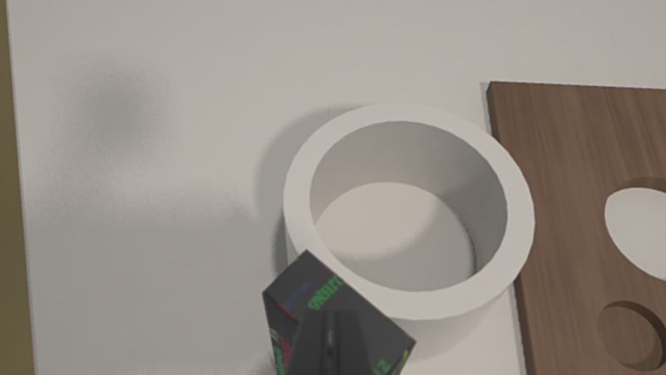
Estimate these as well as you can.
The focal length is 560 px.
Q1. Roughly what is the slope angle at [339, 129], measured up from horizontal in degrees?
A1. 0°

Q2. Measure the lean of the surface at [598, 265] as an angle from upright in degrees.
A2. 90°

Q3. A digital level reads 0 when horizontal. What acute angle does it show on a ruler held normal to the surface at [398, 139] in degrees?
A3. 0°

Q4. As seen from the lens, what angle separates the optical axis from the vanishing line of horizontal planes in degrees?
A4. 58°

